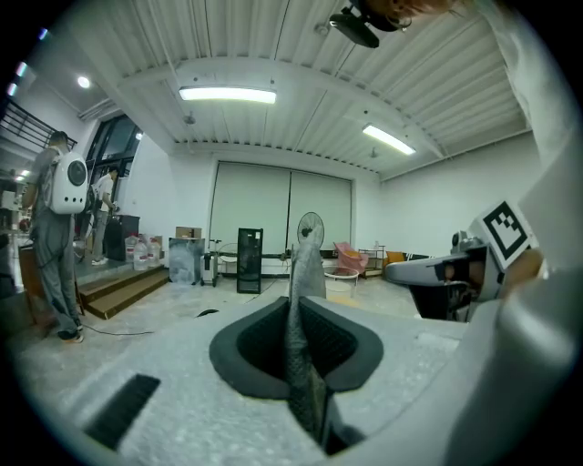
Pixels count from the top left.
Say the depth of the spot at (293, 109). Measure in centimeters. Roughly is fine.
179 cm
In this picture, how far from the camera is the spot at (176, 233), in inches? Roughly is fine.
96 in
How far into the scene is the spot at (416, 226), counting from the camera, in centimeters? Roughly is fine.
267 cm
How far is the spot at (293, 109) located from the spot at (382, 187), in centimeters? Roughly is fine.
348 cm
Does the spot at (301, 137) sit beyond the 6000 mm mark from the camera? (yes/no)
no
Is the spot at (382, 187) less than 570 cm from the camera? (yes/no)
yes
